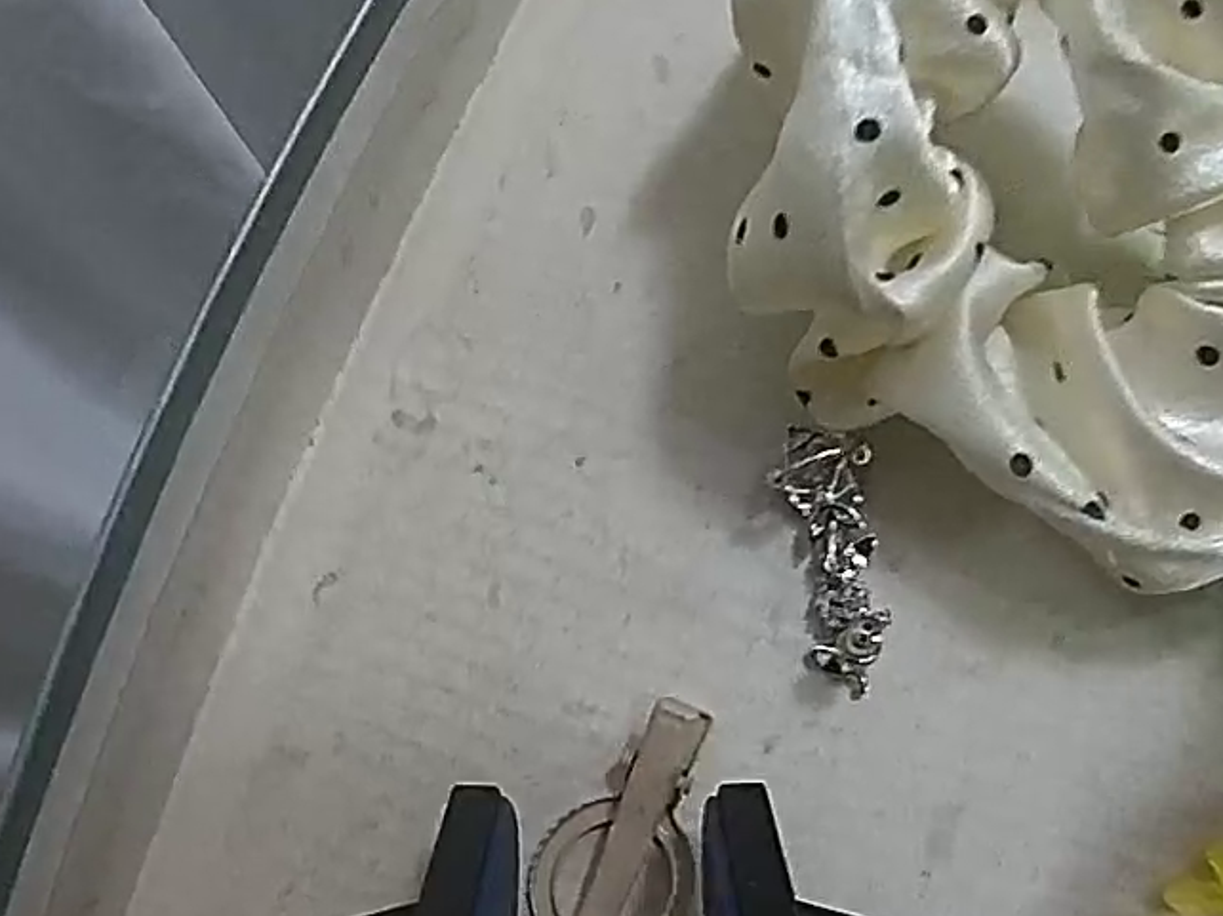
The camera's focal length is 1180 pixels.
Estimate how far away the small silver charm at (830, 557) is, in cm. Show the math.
Actual size ≈ 3.2 cm
Opposite edges: (814, 426), (846, 687)
Apparent size = sqrt((846 - 814)^2 + (687 - 426)^2) = 263 px
Distance = focal length * actual size / apparent size = 1180 * 3.2 / 263 = 14.4 cm
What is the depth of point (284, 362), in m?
0.14
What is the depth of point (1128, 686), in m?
0.14
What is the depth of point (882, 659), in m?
0.14
